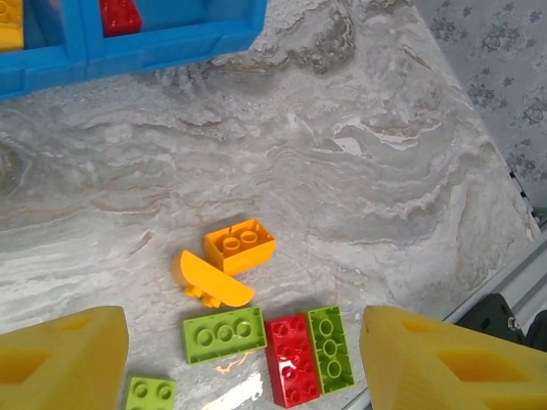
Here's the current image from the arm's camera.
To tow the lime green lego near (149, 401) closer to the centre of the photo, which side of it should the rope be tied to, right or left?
Right.
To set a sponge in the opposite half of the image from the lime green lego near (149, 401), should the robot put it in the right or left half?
Right.
